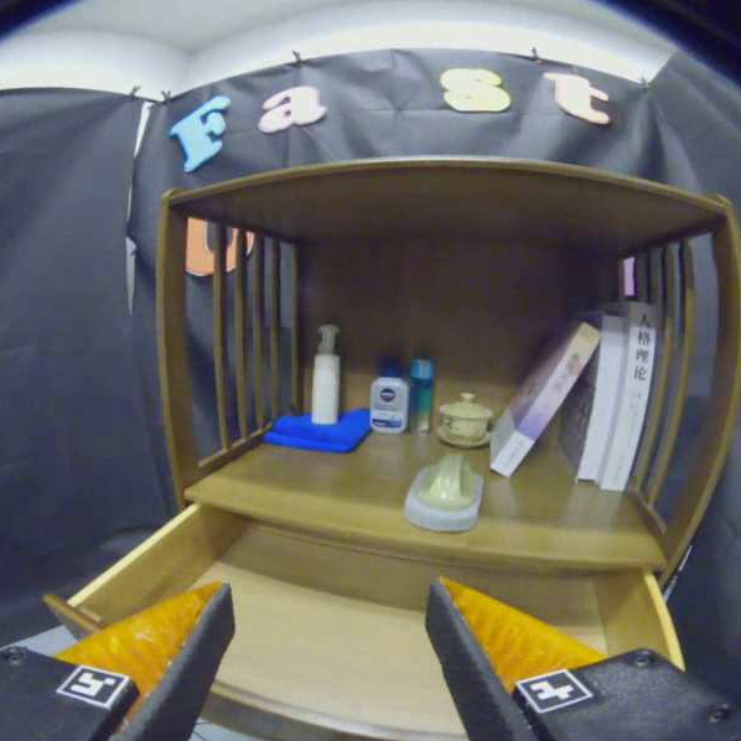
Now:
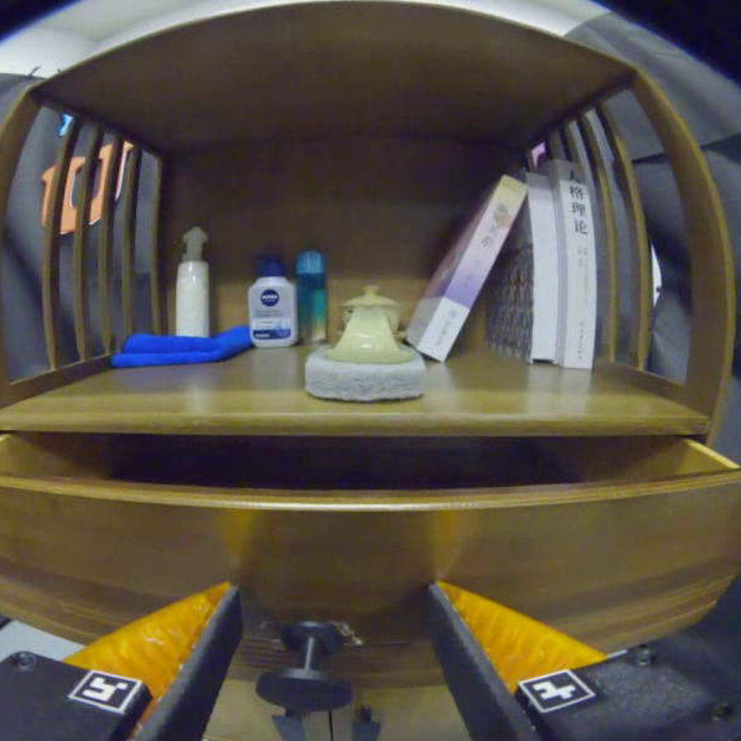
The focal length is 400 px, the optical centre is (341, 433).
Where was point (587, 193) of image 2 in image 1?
[653, 337]
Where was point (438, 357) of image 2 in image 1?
[505, 473]
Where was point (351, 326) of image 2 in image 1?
[439, 472]
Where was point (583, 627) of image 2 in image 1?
hidden
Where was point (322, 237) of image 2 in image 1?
[433, 340]
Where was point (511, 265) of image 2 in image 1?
[580, 395]
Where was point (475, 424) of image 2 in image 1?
[490, 556]
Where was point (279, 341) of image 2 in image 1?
[392, 429]
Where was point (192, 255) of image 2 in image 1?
[326, 347]
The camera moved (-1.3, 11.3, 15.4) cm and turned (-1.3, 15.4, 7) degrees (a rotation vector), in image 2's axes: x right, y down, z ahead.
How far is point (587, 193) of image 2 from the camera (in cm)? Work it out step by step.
Same point in image 1: (653, 337)
Lens distortion: too large to triangulate
Depth by eye: about 27.9 cm
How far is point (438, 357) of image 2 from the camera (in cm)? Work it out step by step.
Same point in image 1: (505, 473)
Lens distortion: too large to triangulate
Depth by eye: about 37.4 cm
